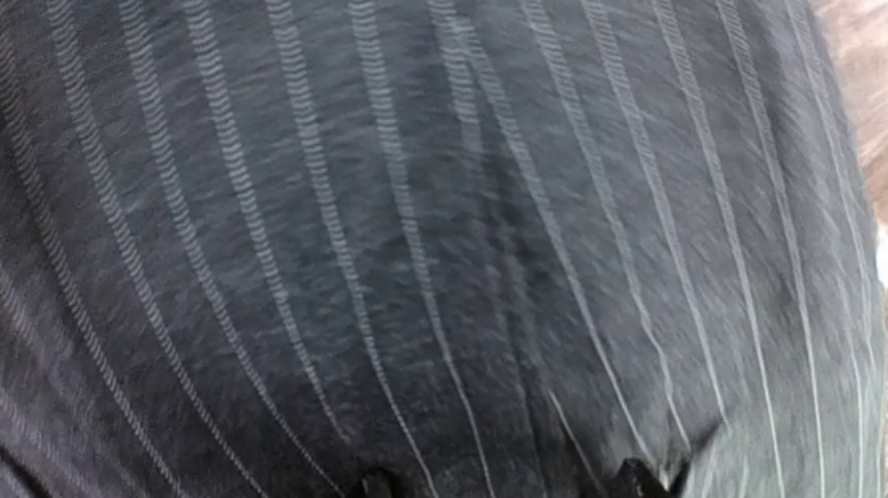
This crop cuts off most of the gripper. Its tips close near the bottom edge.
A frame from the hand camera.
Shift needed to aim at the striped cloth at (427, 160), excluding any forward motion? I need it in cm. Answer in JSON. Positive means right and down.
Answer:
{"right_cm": -1.3, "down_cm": -5.6}
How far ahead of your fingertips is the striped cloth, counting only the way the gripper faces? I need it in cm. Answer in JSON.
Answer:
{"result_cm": 2.3}
